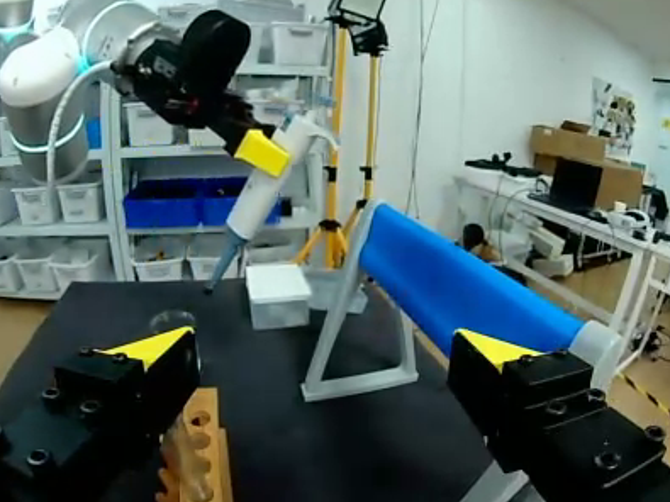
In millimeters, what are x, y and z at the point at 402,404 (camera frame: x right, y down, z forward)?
(91, 209, 447)

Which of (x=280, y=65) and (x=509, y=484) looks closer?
(x=509, y=484)

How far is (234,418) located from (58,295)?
200.4 cm

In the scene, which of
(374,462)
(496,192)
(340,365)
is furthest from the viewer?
(496,192)

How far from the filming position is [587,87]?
2.94 meters

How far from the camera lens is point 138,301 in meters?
0.65

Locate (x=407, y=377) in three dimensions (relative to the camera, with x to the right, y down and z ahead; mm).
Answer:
(104, 183, 486)

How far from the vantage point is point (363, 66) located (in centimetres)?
223.6

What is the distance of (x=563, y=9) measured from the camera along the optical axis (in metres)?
2.53

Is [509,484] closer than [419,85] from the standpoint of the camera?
Yes

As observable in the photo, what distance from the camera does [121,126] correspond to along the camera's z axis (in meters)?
1.55

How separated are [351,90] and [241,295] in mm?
1980

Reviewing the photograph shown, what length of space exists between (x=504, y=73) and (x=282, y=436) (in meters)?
3.21

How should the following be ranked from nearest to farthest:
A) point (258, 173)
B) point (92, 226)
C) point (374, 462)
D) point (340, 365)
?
point (258, 173) → point (374, 462) → point (340, 365) → point (92, 226)

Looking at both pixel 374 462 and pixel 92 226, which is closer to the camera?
pixel 374 462

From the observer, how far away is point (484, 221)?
2.84 meters

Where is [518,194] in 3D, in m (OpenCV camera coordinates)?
(1.090, -0.311, 1.911)

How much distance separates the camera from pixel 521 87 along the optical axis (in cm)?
269.3

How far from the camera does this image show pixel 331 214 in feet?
6.25

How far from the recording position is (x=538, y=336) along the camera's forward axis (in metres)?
0.17

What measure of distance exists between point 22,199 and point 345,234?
1984 mm

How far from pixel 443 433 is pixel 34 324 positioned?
87.09 inches

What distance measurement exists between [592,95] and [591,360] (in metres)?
4.39
